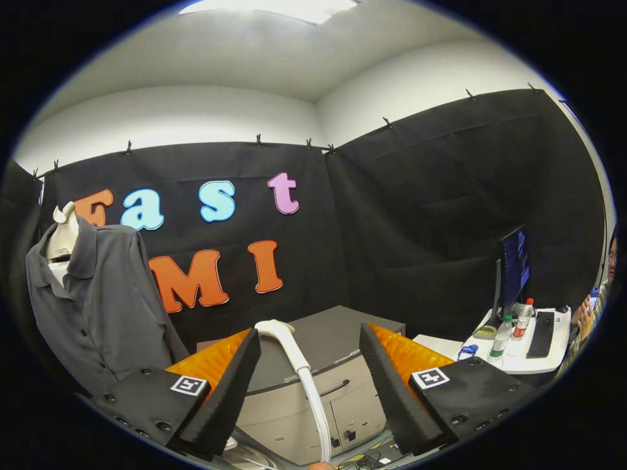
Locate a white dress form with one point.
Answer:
[63, 238]

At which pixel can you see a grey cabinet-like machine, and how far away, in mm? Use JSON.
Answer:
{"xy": [334, 365], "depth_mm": 384}

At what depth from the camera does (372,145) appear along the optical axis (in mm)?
1336

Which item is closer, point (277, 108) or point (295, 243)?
point (295, 243)

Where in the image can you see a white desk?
(520, 361)

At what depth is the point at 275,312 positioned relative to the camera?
1.167 meters

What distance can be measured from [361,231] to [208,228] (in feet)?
3.149

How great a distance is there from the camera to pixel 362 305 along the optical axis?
4.626 ft

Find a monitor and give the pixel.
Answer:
(512, 267)

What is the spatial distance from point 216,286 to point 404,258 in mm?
1064

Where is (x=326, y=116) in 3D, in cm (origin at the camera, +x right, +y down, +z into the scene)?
(15.8, -157.9, 212.4)

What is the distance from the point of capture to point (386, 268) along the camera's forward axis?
1.268 metres

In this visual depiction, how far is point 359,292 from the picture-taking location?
56.48 inches

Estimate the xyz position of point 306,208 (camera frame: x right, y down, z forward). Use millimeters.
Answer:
(-45, -204, 1427)

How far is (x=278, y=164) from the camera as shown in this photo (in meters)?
1.369

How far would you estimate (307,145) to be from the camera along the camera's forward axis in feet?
5.150

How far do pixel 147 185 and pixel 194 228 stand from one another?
408 millimetres

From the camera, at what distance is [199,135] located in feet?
4.462

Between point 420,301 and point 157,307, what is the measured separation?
1231 mm

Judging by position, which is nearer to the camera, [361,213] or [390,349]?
[390,349]

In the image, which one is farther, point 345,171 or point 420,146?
point 345,171
